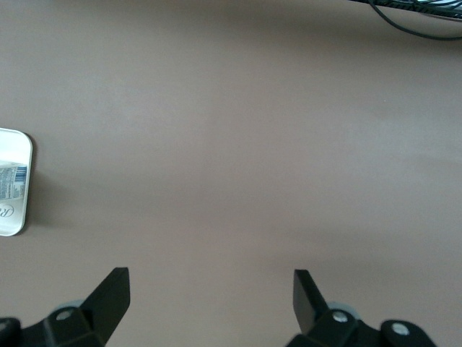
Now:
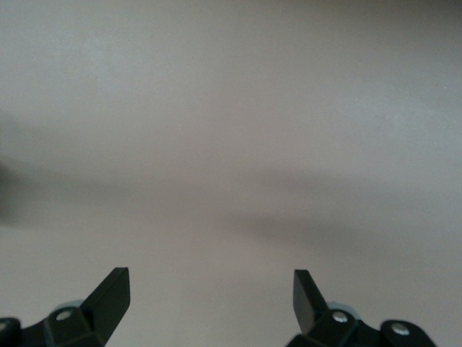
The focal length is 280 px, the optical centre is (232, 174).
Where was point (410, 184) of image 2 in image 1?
[369, 180]
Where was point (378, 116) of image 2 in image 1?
[336, 126]
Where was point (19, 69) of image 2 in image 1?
[62, 103]
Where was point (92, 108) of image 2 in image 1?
[114, 130]
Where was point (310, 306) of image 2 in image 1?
on the gripper
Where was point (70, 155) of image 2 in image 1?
[96, 167]
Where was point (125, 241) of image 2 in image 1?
[137, 236]
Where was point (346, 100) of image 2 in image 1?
[309, 116]
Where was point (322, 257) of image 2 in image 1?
[303, 246]
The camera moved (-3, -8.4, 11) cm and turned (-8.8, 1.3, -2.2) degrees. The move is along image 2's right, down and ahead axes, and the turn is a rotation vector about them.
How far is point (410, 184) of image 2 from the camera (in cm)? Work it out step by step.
Match in image 1: (369, 180)
Lens distortion: small
With the camera's turn undone = (369, 180) rotated by (8.8, -1.3, 2.2) degrees = (363, 142)
Parallax in x = 363 - 410 = -47 px
Pixels from centre = 363 - 232 = 131 px
Depth = (focal length * move right - pixels from centre * move ahead) / parallax = (280 * (-3) - 131 * 11) / (-47) = (-840 - 1441) / (-47) = -2281 / (-47) = 48.5 cm
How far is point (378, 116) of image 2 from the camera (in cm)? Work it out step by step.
Match in image 1: (336, 126)
Lens distortion: small
With the camera's turn undone = (336, 126) rotated by (8.8, -1.3, 2.2) degrees = (335, 85)
Parallax in x = 335 - 378 = -43 px
Pixels from centre = 335 - 232 = 103 px
Depth = (focal length * move right - pixels from centre * move ahead) / parallax = (280 * (-3) - 103 * 11) / (-43) = (-840 - 1133) / (-43) = -1973 / (-43) = 45.9 cm
